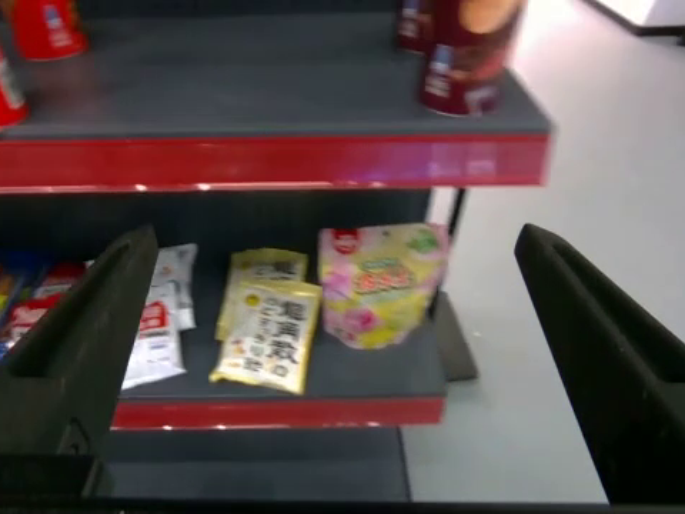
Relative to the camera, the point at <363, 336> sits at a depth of 705 millimeters.
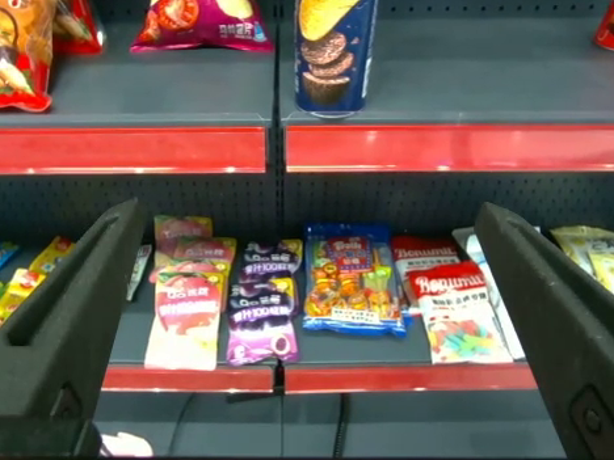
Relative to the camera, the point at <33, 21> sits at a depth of 402 millimeters.
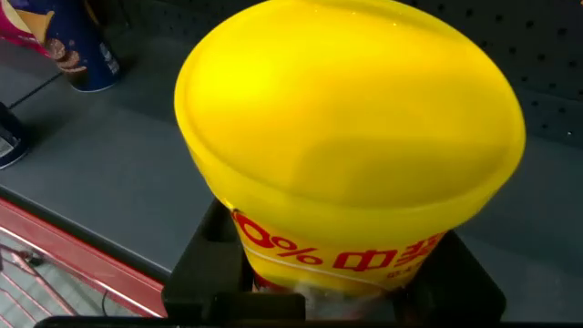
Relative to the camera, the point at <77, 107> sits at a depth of 357 millimeters.
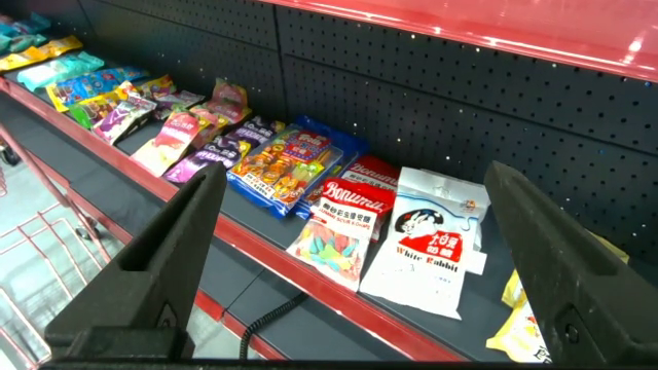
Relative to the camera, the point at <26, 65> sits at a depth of 1081 millimeters.
